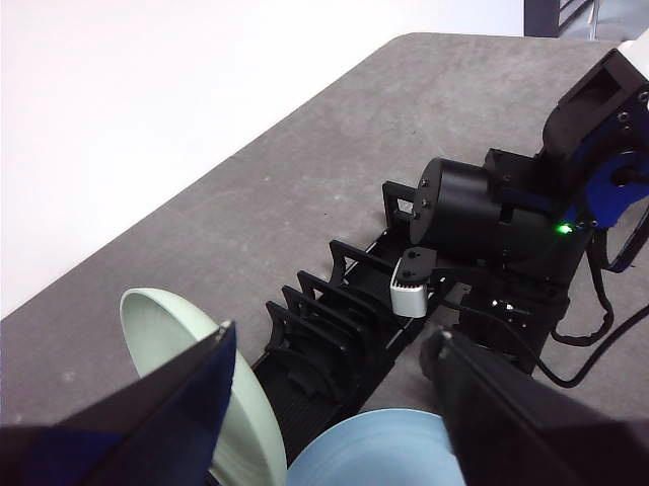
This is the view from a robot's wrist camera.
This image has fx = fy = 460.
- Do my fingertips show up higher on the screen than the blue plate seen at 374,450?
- Yes.
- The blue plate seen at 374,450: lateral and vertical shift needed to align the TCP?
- About 3.6 cm to the right and 23.0 cm down.
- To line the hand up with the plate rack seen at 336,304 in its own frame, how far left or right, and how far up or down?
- The in-plane displacement from the gripper axis to the plate rack seen at 336,304 amounts to 0.4 cm to the right and 13.7 cm down.
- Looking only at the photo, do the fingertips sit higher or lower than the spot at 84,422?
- The fingertips are higher in the photo.
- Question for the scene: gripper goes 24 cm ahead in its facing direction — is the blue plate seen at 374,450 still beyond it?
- No.
